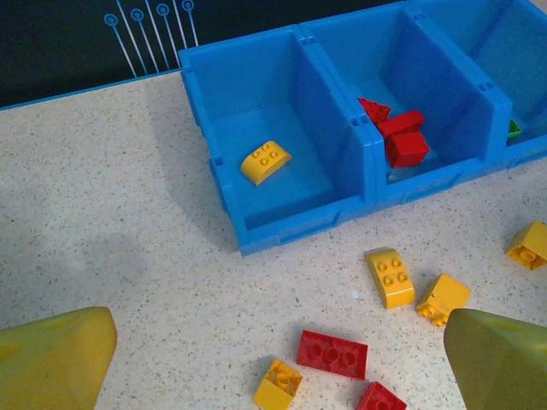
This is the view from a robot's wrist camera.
Which border of the image, left or right, is nearer to the yellow brick located at 445,295? Format: JSON
Answer: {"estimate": "right"}
Once the picture is given a quarter turn to the right, is the yellow brick located at 445,295 positioned higher or lower than the red lego located at 321,352? Format: JSON
Answer: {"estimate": "lower"}
